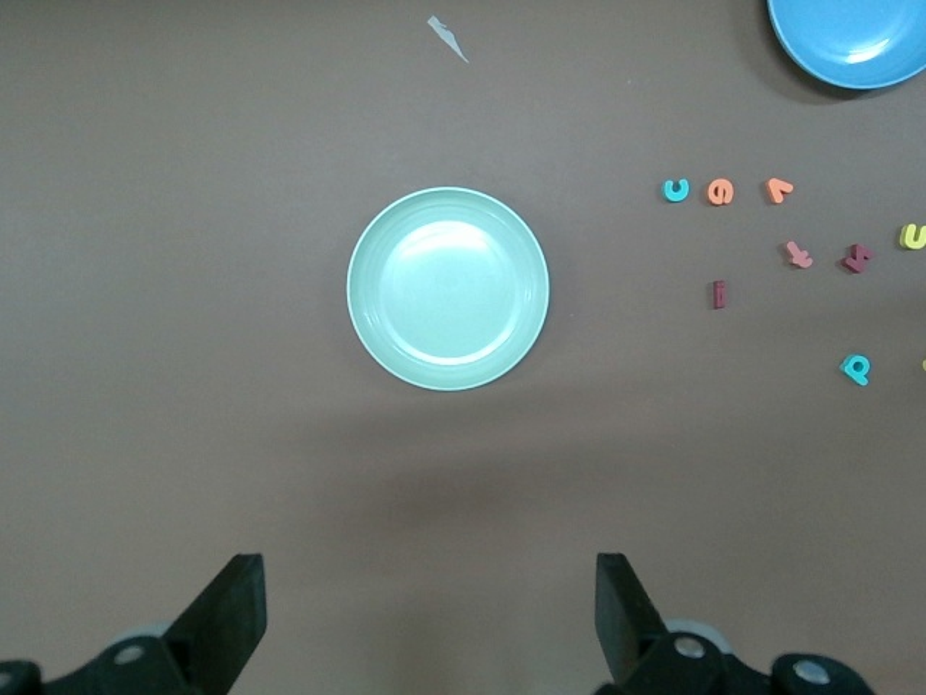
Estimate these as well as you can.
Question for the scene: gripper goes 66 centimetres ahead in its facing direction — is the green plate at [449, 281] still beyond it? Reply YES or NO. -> NO
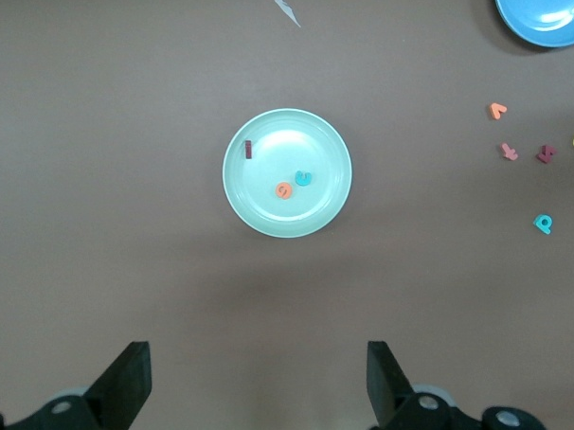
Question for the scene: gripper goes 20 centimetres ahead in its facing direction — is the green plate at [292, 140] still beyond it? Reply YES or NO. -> YES
